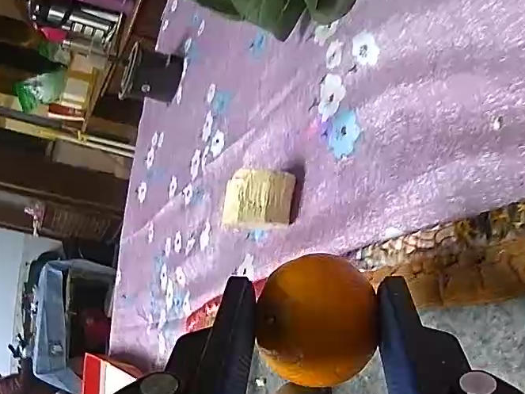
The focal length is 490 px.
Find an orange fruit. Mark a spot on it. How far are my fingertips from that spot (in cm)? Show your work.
Where the fingertips would meet: at (311, 305), depth: about 12.9 cm
Orange fruit: at (317, 308), depth: about 11.1 cm
Forward = object depth - fingertip depth = 11.1 - 12.9 = -1.8 cm
Right of the fingertips: about 0.1 cm
Down from the fingertips: about -0.4 cm
Straight-line distance = sqrt(forward^2 + right^2 + down^2) = sqrt((-1.8)^2 + 0.1^2 + (-0.4)^2) = 1.8 cm
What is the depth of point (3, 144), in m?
3.594
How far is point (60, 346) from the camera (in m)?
3.363
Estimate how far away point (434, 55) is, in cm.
19.4
